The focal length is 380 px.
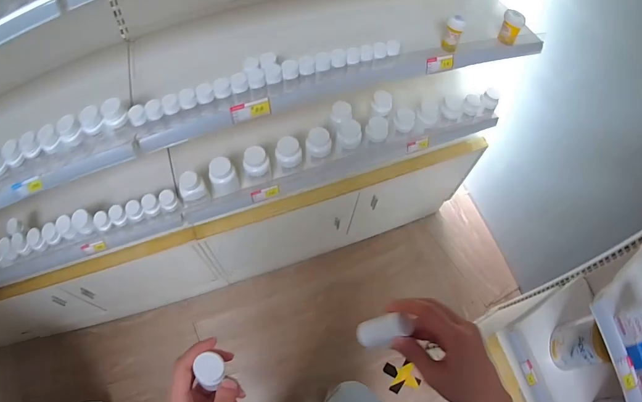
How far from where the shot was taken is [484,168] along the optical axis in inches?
60.67

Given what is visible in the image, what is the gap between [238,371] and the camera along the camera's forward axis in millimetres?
1287

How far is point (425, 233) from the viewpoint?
1531 millimetres

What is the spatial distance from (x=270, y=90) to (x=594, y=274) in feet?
3.000

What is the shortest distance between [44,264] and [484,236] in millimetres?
1641

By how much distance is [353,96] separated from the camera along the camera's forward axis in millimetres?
964

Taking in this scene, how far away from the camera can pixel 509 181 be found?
157.0 centimetres

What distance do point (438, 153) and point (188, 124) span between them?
735 millimetres

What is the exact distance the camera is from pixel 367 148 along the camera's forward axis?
90.7 centimetres

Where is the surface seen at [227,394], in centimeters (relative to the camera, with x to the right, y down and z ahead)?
(-8.2, 17.4, 30.1)

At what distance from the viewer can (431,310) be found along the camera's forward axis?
1.010 feet

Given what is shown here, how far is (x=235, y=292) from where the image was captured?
1424 millimetres

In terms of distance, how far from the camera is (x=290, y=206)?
98.6 centimetres

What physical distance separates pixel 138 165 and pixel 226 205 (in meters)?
0.246

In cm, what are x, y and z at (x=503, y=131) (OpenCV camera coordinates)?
(71.7, -26.5, 134.8)

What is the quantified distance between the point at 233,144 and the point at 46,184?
44.5 cm

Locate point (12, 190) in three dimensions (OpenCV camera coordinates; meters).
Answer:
(-0.536, -0.010, 0.500)
